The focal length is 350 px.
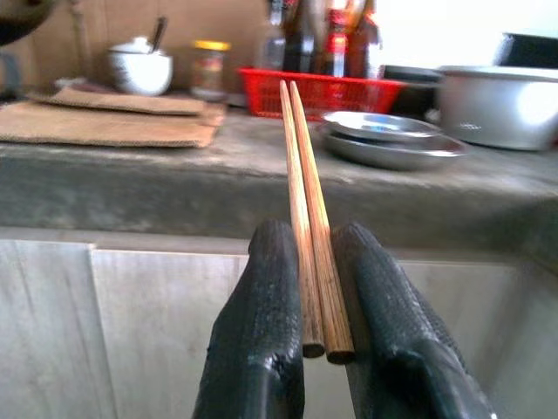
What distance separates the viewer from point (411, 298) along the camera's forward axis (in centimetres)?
6.6

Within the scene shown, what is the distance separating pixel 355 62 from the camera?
0.675 metres

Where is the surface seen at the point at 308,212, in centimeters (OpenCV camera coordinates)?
(0.9, 0.2, 11.0)

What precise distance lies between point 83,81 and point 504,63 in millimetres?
1014

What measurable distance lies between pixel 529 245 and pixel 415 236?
13.5cm

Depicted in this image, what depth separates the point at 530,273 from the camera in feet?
1.348

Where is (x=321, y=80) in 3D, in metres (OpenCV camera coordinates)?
(0.076, -0.225, 0.641)

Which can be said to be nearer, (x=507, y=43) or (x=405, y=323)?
(x=405, y=323)

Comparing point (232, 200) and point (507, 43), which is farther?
point (507, 43)

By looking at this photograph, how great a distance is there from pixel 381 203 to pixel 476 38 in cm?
73.3

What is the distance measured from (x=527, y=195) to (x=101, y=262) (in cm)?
46.4

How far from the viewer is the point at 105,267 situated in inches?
15.20

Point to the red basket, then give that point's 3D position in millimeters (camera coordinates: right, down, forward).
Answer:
(336, 92), at (105, -211, 660)

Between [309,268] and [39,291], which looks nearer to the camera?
[309,268]

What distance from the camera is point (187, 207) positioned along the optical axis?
0.364m

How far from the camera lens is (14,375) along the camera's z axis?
1.493 ft

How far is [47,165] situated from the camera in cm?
33.9

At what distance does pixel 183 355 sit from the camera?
443 millimetres
